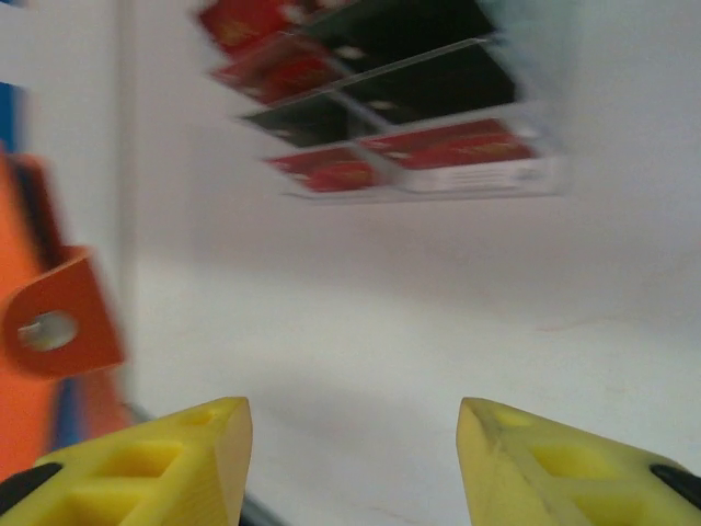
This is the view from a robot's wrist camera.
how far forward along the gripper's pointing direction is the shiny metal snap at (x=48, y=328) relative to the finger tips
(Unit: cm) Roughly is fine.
2
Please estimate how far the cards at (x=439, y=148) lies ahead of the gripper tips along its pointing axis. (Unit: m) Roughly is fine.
0.17
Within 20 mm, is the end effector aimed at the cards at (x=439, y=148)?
No
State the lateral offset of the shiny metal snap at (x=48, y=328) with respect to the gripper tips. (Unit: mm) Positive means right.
-81
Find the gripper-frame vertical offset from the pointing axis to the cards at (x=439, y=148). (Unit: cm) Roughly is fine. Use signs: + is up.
2
